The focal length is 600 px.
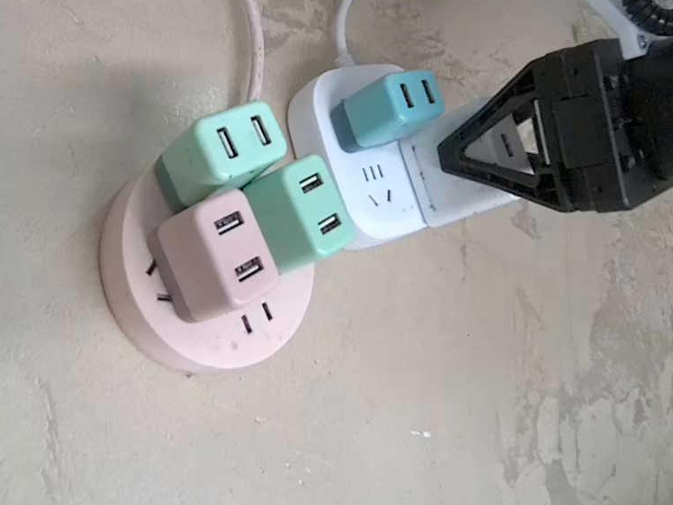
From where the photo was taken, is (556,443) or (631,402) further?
(631,402)

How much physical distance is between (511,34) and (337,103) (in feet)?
0.892

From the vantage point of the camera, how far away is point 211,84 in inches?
12.56

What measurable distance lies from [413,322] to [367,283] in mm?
41

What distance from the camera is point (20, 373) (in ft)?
0.773

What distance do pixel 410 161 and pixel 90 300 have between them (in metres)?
0.187

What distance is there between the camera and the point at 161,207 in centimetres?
25.5

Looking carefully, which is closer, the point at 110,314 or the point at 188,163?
the point at 188,163

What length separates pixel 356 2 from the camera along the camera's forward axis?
1.355 feet

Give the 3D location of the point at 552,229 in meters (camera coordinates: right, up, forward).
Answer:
(0.169, 0.021, 0.502)

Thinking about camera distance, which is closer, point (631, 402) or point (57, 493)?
point (57, 493)

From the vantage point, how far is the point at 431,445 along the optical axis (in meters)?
0.370

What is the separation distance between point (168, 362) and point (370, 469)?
132 millimetres

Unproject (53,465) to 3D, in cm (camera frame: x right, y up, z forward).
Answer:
(-11.4, -7.9, 23.8)

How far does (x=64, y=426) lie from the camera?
243 mm

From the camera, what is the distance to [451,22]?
479mm

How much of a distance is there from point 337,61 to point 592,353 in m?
0.292

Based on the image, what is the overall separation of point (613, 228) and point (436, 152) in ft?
0.939

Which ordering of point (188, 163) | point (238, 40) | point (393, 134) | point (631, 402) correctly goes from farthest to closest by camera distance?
1. point (631, 402)
2. point (238, 40)
3. point (393, 134)
4. point (188, 163)

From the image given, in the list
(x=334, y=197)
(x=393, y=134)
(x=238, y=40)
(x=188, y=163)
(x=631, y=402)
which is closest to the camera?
(x=188, y=163)

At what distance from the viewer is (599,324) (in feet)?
1.686

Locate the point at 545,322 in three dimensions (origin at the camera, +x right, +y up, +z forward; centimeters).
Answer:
(14.9, -4.4, 46.7)

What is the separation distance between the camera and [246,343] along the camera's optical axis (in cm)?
27.1
